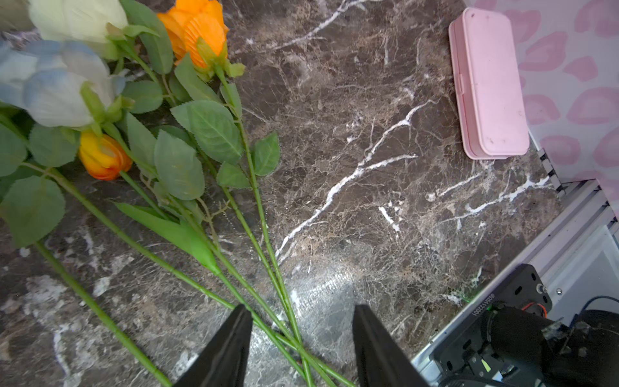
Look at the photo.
[request] Looking at the image, is the orange tulip bud situated on the gripper's left or right?
[reply] Left
[request] Advance the TCP 0.3 m along its approach direction: would it remain short of the bluish white rose? Yes or no?
[reply] No
[request] left/right distance from the fingertips to the bluish white rose
Measure in meters. Roughly is fine.
[reply] Left by 0.18 m
[request] What's the along-axis gap between the gripper tips and the orange tulip bud (meters)? Roughly is fine.
[reply] 0.12 m
